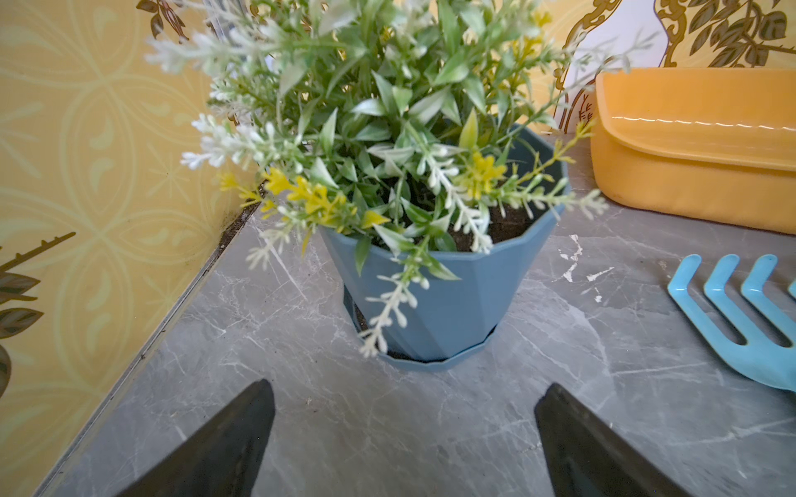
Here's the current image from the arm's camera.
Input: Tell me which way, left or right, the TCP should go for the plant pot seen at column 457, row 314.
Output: Right.
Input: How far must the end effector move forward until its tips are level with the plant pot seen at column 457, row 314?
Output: 1.7 in.
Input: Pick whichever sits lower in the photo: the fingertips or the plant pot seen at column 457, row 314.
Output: The fingertips.
